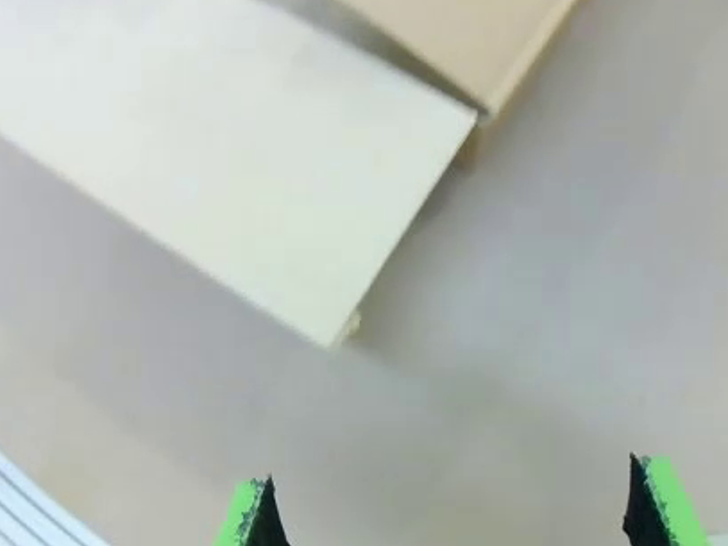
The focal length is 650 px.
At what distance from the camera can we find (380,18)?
251 millimetres

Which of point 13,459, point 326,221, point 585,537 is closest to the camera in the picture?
point 326,221

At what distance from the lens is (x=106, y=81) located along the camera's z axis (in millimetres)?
290

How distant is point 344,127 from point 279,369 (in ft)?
0.545

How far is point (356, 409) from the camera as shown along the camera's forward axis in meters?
0.373

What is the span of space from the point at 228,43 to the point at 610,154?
0.224 m

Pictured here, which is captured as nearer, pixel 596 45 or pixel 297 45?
pixel 297 45

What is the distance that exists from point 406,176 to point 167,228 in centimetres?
10.7

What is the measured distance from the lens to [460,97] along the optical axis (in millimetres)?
275

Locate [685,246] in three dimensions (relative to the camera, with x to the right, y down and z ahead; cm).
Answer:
(18.9, -1.9, 35.2)

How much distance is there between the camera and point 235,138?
10.95 inches

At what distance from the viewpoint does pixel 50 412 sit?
0.402m

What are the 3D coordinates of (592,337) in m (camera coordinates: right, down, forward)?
(0.131, 0.036, 0.356)

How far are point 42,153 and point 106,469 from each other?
0.699 ft

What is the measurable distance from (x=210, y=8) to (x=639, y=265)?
271 millimetres

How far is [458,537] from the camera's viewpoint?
0.360 metres

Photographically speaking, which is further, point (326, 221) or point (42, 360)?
point (42, 360)

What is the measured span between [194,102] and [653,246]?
263mm

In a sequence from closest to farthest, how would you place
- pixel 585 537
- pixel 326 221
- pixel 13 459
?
1. pixel 326 221
2. pixel 585 537
3. pixel 13 459

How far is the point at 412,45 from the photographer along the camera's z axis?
0.256 m

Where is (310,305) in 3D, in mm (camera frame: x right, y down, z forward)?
(-22, 13, 267)

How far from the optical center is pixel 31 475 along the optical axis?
15.90 inches

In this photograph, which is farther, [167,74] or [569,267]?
[569,267]
